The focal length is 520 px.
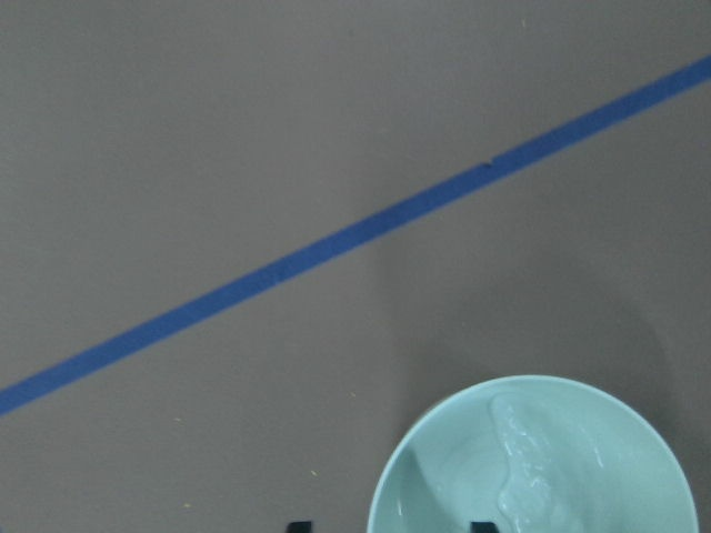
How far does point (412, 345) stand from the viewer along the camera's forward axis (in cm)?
23.0

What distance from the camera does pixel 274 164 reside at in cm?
23.0

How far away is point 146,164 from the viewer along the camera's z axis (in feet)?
0.75

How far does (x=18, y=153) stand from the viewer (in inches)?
8.92

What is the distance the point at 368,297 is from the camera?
0.753 feet

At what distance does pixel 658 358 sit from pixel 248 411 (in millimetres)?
186

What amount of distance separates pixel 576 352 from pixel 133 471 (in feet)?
0.67

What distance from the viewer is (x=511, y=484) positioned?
0.23m

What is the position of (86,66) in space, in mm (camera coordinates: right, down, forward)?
(-120, -90, 228)

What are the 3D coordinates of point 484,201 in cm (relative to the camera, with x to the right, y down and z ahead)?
(5.8, -3.0, 23.2)

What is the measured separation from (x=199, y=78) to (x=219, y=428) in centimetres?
15.5

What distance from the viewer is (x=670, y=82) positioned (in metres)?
0.24

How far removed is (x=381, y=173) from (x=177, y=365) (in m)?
0.12

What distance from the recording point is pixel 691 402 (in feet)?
0.76

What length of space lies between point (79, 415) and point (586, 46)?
0.28m

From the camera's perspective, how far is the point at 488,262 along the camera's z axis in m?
0.23

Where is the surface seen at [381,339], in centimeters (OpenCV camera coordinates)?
(1.2, 3.1, 22.9)

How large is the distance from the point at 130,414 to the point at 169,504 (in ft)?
0.14
